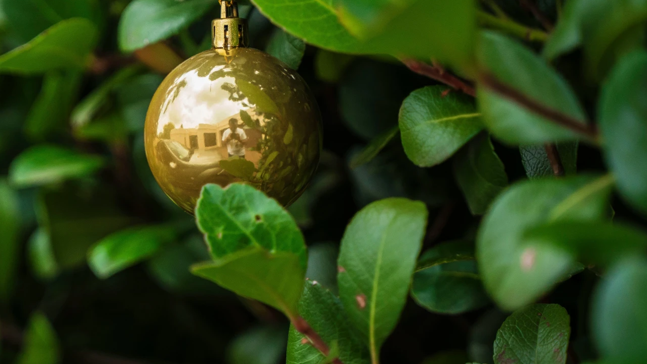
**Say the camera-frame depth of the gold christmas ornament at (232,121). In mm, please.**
Close to 226 mm.

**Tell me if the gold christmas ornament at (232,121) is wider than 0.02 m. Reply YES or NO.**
YES.

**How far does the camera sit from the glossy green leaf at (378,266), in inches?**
Approximately 8.7 in.

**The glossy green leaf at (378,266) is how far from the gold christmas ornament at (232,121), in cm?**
approx 4.8 cm

